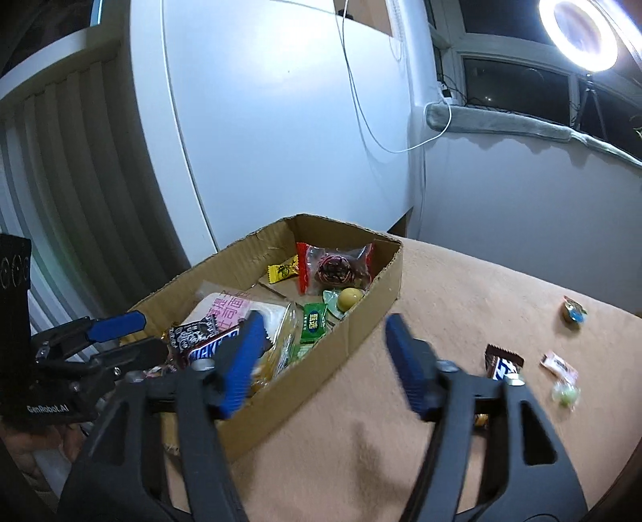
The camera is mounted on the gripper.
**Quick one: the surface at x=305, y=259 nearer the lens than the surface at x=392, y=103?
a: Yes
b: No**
a

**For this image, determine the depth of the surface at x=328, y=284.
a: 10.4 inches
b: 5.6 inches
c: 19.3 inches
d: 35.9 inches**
a

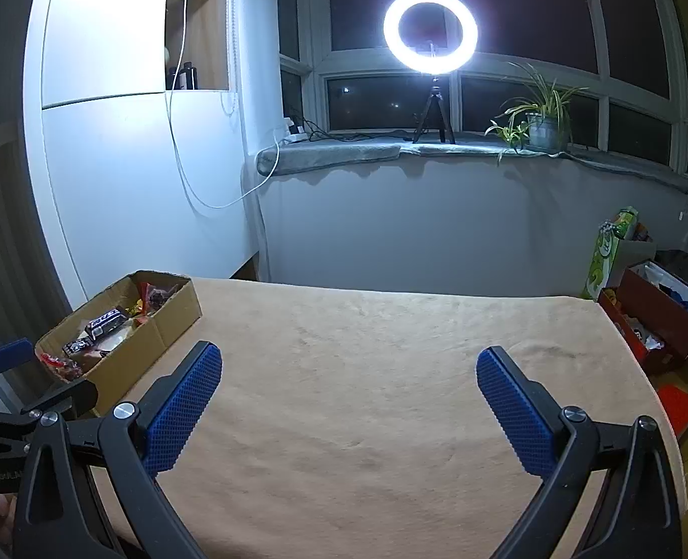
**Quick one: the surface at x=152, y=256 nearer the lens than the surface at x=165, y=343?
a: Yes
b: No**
b

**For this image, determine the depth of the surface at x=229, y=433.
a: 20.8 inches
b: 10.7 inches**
b

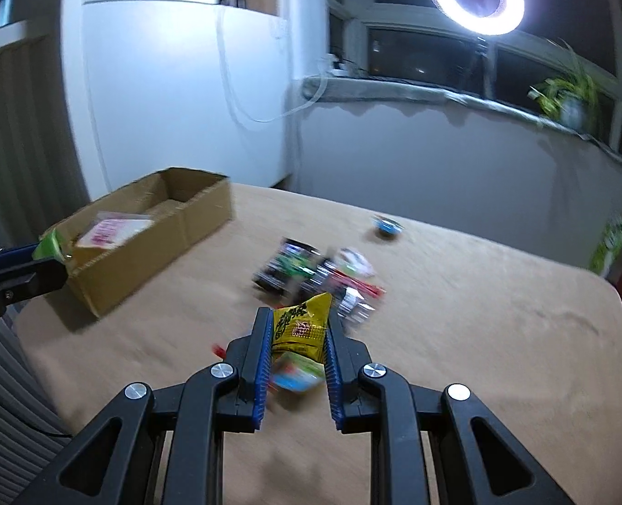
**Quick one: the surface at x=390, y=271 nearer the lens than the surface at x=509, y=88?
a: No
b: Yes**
b

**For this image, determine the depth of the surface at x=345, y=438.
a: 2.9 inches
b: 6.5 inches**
b

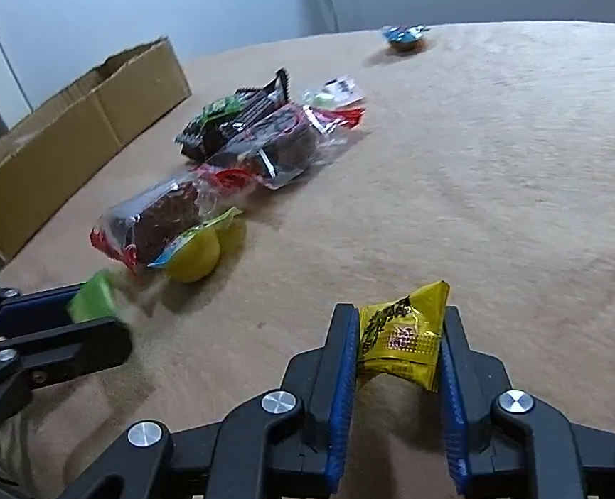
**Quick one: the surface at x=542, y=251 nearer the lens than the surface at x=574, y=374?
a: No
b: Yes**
a

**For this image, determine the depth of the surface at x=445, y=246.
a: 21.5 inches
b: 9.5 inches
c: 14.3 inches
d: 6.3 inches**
d

